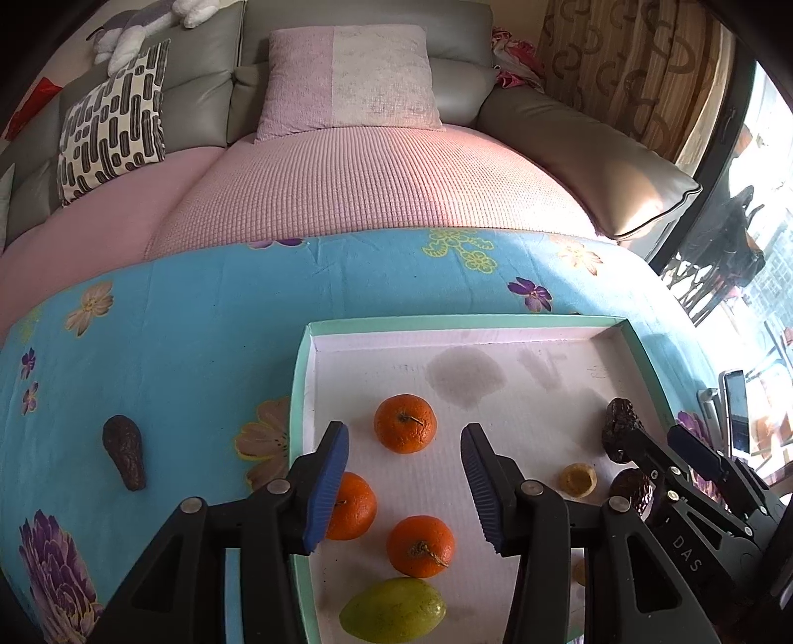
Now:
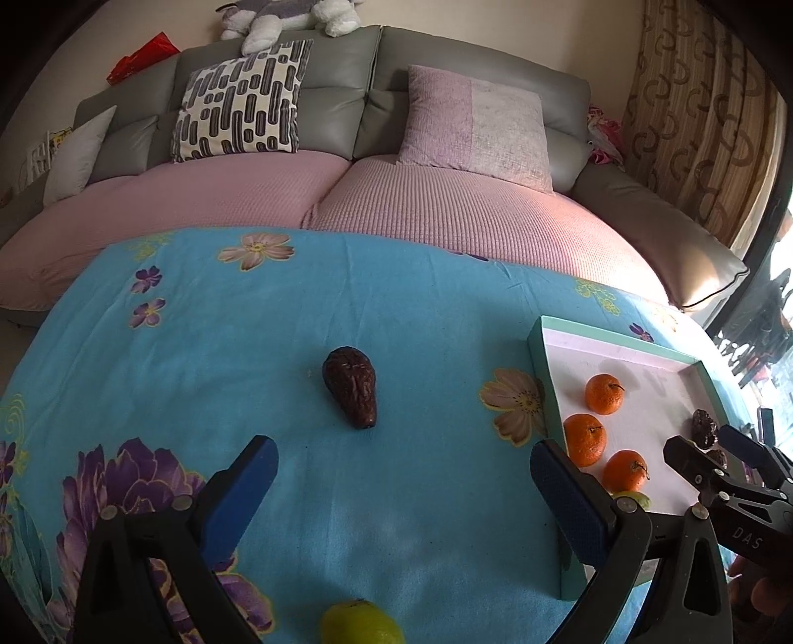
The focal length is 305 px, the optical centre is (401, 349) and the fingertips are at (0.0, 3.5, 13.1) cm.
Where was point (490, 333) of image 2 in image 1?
[263, 355]
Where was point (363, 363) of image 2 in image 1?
[122, 432]
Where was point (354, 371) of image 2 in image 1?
[115, 443]
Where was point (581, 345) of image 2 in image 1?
[395, 341]
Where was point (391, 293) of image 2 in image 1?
[173, 329]
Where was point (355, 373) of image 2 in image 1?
[115, 445]
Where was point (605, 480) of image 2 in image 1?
[392, 557]
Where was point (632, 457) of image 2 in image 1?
[420, 533]
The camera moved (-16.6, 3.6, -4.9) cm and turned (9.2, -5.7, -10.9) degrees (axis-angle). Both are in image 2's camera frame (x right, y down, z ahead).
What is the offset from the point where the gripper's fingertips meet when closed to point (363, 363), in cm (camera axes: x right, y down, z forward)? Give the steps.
In image 1: (122, 432)
Lens distortion: too large to triangulate
Estimated depth ~ 19.9 cm
Right of the camera = (x - centre x) * depth / focal length = (363 - 401) * 19.9 / 305 = -2.5 cm
Down from the camera = (y - centre y) * depth / focal length = (363 - 349) * 19.9 / 305 = 0.9 cm
Offset = (right, down, depth) - fingertips = (-2.5, 0.9, 19.9) - (0.0, 3.5, 13.1) = (-2.5, -2.6, 6.8) cm
If I closed now, would that point be between the fingertips? no
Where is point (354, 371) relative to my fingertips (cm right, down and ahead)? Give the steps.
In image 1: (115, 443)
Lens distortion: too large to triangulate
Estimated depth ~ 19.2 cm
Right of the camera = (x - centre x) * depth / focal length = (354 - 401) * 19.2 / 305 = -3.0 cm
Down from the camera = (y - centre y) * depth / focal length = (371 - 349) * 19.2 / 305 = 1.4 cm
Offset = (right, down, depth) - fingertips = (-3.0, 1.4, 19.2) - (0.0, 3.5, 13.1) = (-3.0, -2.1, 6.1) cm
If I closed now, would that point be between the fingertips? no
